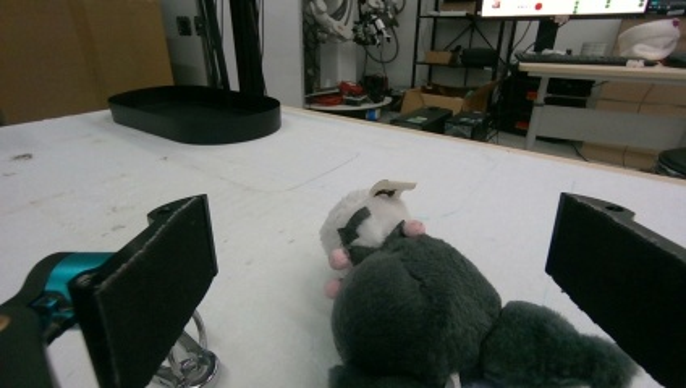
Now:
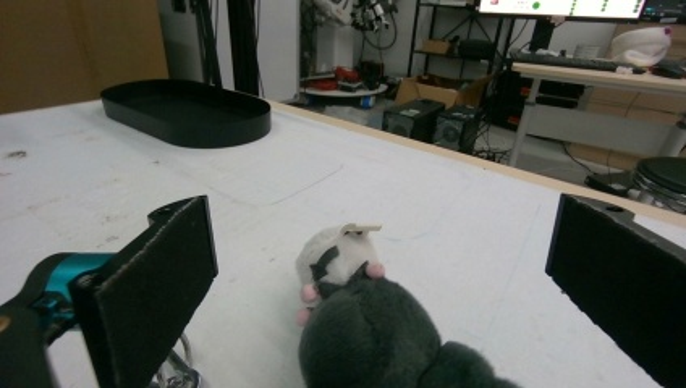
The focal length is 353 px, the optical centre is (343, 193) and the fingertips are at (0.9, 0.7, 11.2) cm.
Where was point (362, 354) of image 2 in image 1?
[411, 313]
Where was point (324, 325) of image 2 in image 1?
[362, 285]
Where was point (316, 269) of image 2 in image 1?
[345, 232]
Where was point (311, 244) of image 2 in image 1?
[337, 209]
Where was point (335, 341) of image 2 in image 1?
[378, 302]
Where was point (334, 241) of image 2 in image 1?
[363, 203]
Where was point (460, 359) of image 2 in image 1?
[530, 317]
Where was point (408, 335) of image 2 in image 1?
[465, 291]
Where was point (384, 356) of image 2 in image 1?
[439, 314]
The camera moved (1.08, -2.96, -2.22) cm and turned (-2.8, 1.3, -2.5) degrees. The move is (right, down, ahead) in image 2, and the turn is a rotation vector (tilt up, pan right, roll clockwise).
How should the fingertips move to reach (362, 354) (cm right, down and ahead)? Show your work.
Match in image 1: (411, 313)
Lens distortion: small
Without the rotation = (411, 313) rotated by (2.8, -1.3, 2.5) degrees = (397, 296)
Disparity in y = 296 - 354 = -58 px
Pixels from centre = 296 - 193 = 103 px
Depth = (focal length * move down - pixels from centre * move ahead) / disparity = (353 * (-2.96) - 103 * (-2.22)) / (-58) = (-1044.88 - (-228.66)) / (-58) = -816.22 / (-58) = 14.1 cm
Right of the camera = (x - centre x) * depth / focal length = (362 - 343) * 14.1 / 353 = 0.8 cm
Down from the camera = (y - centre y) * depth / focal length = (354 - 193) * 14.1 / 353 = 6.4 cm
Offset = (right, down, depth) - fingertips = (0.8, 6.4, 14.1) - (0.9, 0.7, 11.2) = (-0.1, 5.7, 2.9) cm
If I closed now, would that point be between the fingertips? no
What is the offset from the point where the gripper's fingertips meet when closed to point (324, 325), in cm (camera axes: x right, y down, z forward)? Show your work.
Match in image 1: (362, 285)
Lens distortion: small
Without the rotation = (362, 285) rotated by (2.8, -1.3, 2.5) degrees = (350, 267)
Disparity in y = 267 - 325 = -58 px
Pixels from centre = 267 - 193 = 74 px
Depth = (focal length * move down - pixels from centre * move ahead) / disparity = (353 * (-2.96) - 74 * (-2.22)) / (-58) = (-1044.88 - (-164.28)) / (-58) = -880.6 / (-58) = 15.2 cm
Right of the camera = (x - centre x) * depth / focal length = (324 - 343) * 15.2 / 353 = -0.8 cm
Down from the camera = (y - centre y) * depth / focal length = (325 - 193) * 15.2 / 353 = 5.7 cm
Offset = (right, down, depth) - fingertips = (-0.8, 5.7, 15.2) - (0.9, 0.7, 11.2) = (-1.7, 5.0, 4.0) cm
If I closed now, would that point be between the fingertips? no
